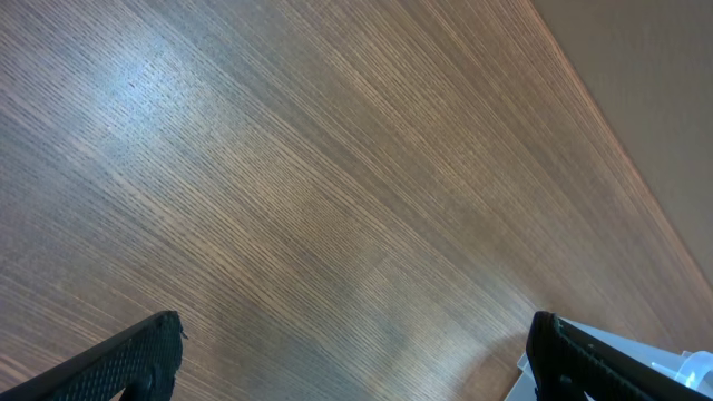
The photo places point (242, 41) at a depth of 11 inches.
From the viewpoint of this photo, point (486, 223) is 14 inches away.
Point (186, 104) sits 10 inches from the camera.
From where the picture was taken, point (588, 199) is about 16 inches away.
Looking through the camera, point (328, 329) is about 12 inches away.
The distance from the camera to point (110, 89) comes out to 9 inches.
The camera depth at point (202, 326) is 11 inches.
